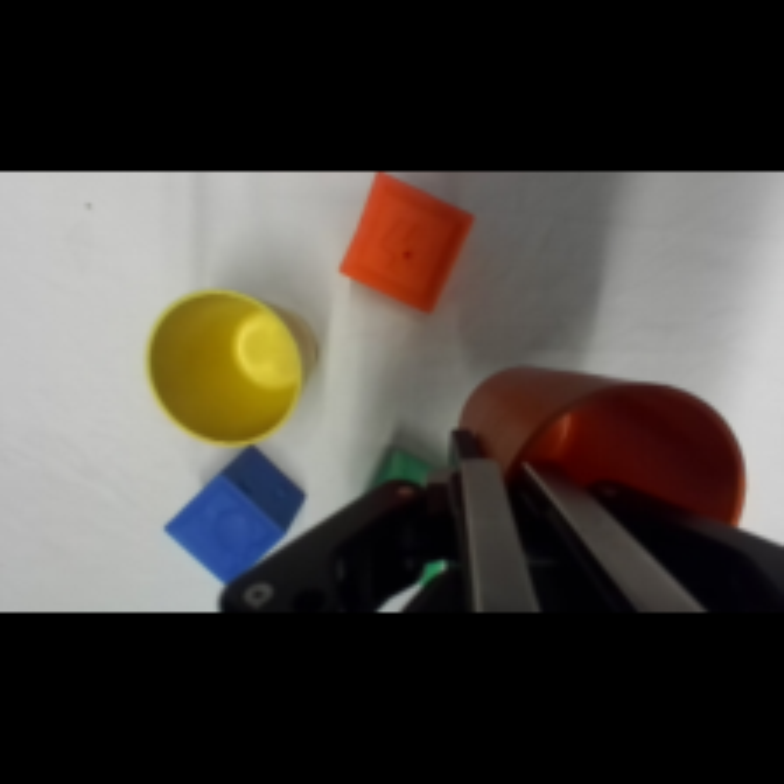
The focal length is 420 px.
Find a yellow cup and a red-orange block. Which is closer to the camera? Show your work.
Yellow cup: at (225, 365), depth ≈ 27.5 cm
Red-orange block: at (407, 243), depth ≈ 22.1 cm
Depths: 22.1 < 27.5
Closer to the camera: red-orange block
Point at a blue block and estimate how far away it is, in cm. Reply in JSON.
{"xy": [236, 512], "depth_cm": 25.9}
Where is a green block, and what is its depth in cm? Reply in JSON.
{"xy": [407, 467], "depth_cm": 27.4}
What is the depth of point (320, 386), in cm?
29.0
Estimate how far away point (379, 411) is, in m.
0.291
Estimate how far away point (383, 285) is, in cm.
22.5
